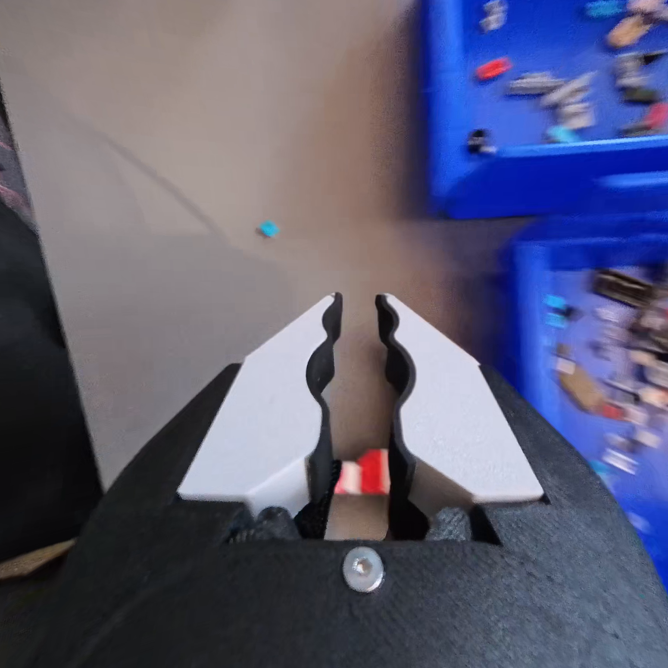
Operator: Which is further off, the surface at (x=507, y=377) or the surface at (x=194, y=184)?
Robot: the surface at (x=194, y=184)
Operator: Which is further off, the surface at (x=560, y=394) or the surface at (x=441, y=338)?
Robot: the surface at (x=560, y=394)
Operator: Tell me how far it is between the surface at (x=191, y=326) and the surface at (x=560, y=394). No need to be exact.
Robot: 25 cm
